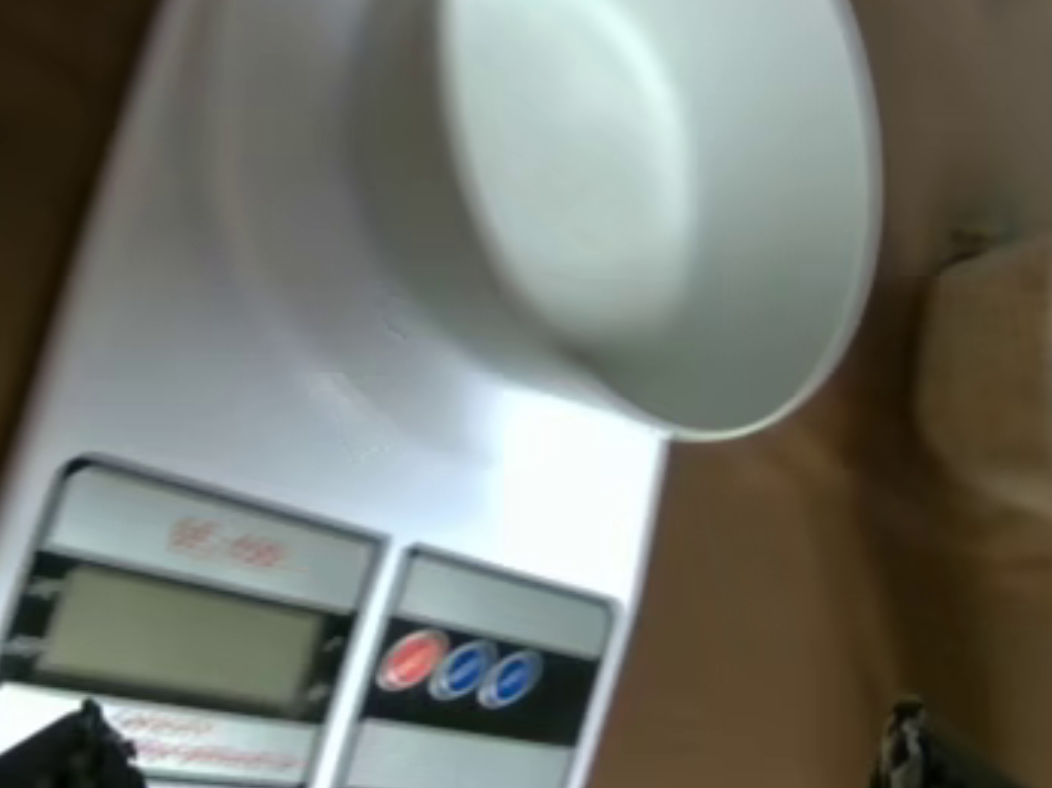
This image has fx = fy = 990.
Give your best guess for how wide the display at pixel 150,631 is. [centimeters] 2.0 cm
How much length does the display at pixel 150,631 have (centimeters)? 5.0 cm
Looking at this photo, what's the depth of the display at pixel 150,631 (centimeters)? 18.1 cm
